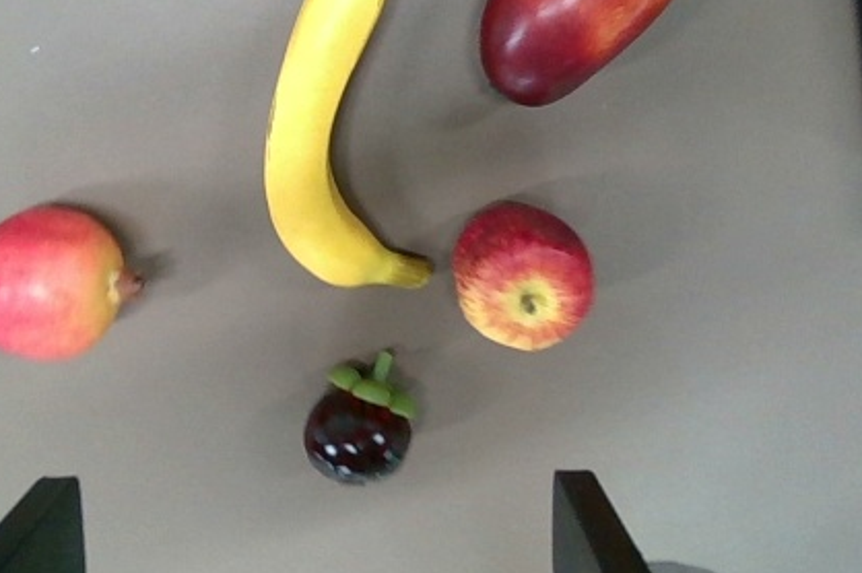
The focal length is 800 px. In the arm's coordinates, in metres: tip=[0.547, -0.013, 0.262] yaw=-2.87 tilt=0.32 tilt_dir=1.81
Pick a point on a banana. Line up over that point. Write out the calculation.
Banana: at (320, 120)
Where the gripper would land: (357, 100)
Error right in the picture ≈ -0.017 m
Error up in the picture ≈ 0.001 m
Picture right, in the arm's axes = (cos(yaw), sin(yaw)) = (cos(-2.87), sin(-2.87)) = (-0.963, -0.268)
Picture up, in the arm's axes = (-sin(yaw), cos(yaw)) = (0.268, -0.963)
Move = error right · picture right + error up · picture up = -0.017 · (-0.963, -0.268) + 0.001 · (0.268, -0.963) = (0.017, 0.004) m
Goal = tip + move = (0.547, -0.013) + (0.017, 0.004) = (0.564, -0.009) m
Distance to move = √(0.017² + 0.004²) = 0.017 m
Already lined up (within 0.02 m)? 0.017 < 0.02, so yes
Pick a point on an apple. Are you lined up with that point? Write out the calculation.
Apple: at (520, 275)
Where the gripper would land: (357, 100)
Error right in the picture ≈ 0.079 m
Error up in the picture ≈ -0.071 m
Picture right, in the arm's axes = (cos(yaw), sin(yaw)) = (cos(-2.87), sin(-2.87)) = (-0.963, -0.268)
Picture up, in the arm's axes = (-sin(yaw), cos(yaw)) = (0.268, -0.963)
Move = error right · picture right + error up · picture up = 0.079 · (-0.963, -0.268) + (-0.071) · (0.268, -0.963) = (-0.095, 0.047) m
Goal = tip + move = (0.547, -0.013) + (-0.095, 0.047) = (0.452, 0.034) m
Distance to move = √((-0.095)² + 0.047²) = 0.106 m
Lined up (within 0.02 m)? 0.106 ≥ 0.02, so no
